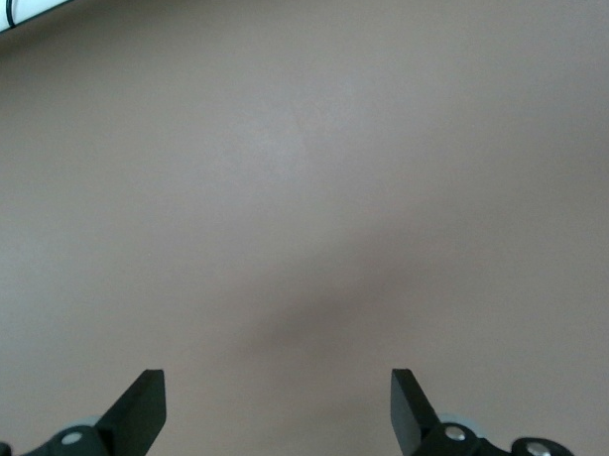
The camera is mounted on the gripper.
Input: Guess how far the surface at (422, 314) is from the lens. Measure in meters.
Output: It's about 0.539 m away.
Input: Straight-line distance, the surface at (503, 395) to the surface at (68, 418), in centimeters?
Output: Roughly 64.1 cm in a straight line.
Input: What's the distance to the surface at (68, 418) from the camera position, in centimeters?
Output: It's roughly 56.8 cm from the lens.
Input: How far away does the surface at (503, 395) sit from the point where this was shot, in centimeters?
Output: Approximately 54.5 cm.
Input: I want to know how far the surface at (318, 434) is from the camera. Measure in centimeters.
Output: Close to 56.4 cm.
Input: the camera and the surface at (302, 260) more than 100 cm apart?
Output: no
